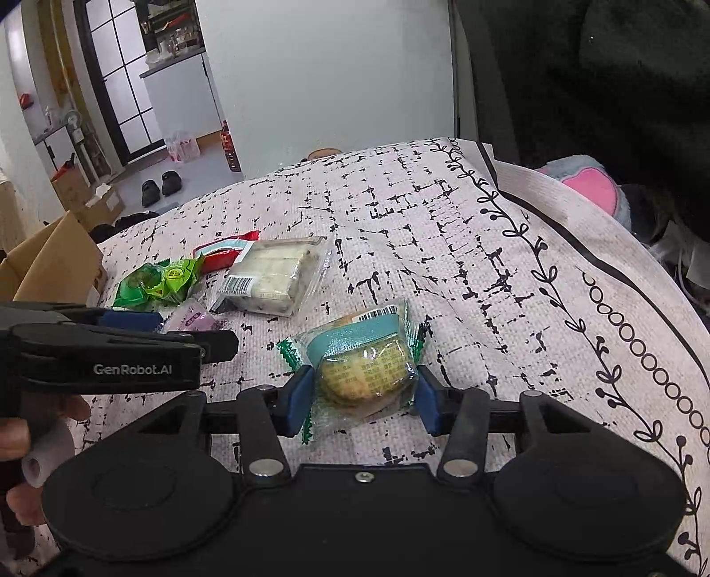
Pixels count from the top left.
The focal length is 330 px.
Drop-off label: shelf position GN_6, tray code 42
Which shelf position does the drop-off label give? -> The label gives shelf position GN_6.
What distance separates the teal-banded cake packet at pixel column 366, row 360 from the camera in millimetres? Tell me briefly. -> Its depth is about 132 mm.
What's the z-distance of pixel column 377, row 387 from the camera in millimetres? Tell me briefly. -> The camera is 127 mm from pixel column 377, row 387.
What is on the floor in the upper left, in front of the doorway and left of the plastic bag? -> It is a pair of dark shoes or slippers.
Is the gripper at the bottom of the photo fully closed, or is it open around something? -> Open around something
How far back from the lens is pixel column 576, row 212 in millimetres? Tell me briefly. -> That's 194 mm.
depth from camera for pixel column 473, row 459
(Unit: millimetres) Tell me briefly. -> About 59 mm.
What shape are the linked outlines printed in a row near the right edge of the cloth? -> Circles
